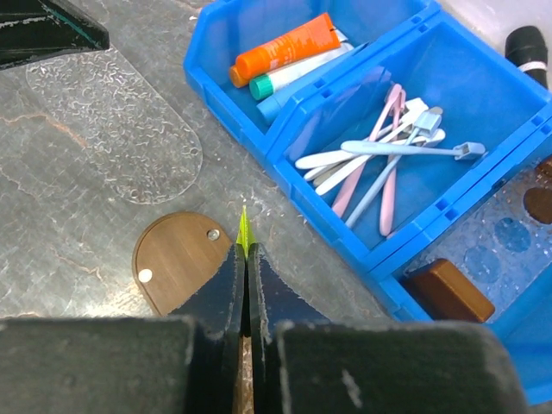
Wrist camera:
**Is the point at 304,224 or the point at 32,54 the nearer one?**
point at 32,54

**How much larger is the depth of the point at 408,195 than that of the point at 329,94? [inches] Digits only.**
3.3

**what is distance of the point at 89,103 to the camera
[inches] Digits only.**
17.9

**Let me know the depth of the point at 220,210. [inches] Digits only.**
16.5

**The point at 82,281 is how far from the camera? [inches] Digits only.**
14.8

